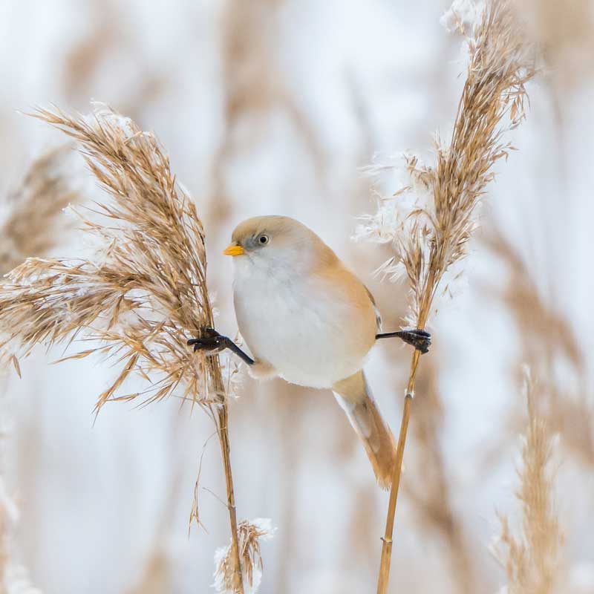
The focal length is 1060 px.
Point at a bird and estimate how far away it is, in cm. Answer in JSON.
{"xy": [307, 324], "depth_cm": 41.2}
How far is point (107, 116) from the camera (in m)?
0.360
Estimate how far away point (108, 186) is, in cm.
36.3
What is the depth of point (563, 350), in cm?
48.8
